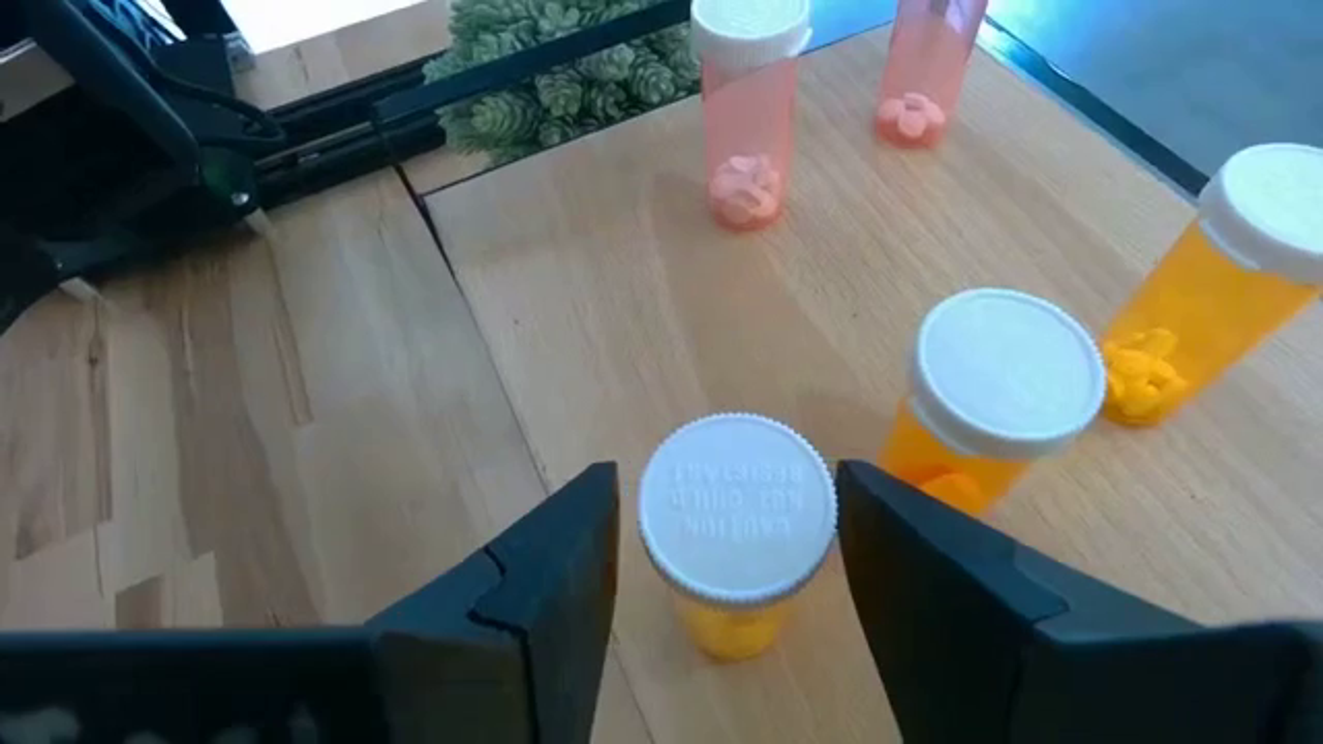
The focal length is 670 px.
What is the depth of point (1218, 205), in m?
0.112
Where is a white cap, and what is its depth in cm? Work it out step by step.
Location: (736, 492)
Edge pixels: (639, 509), (836, 509)
Size in the image = 836 − 639 = 197 px
True size ≈ 2.5 cm
Depth = focal length × true size / size in the image = 670 × 2.5 / 197 = 8.5 cm
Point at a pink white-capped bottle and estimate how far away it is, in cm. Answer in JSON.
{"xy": [747, 32], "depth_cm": 14.4}
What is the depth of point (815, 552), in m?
0.083
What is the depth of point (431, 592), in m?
0.065
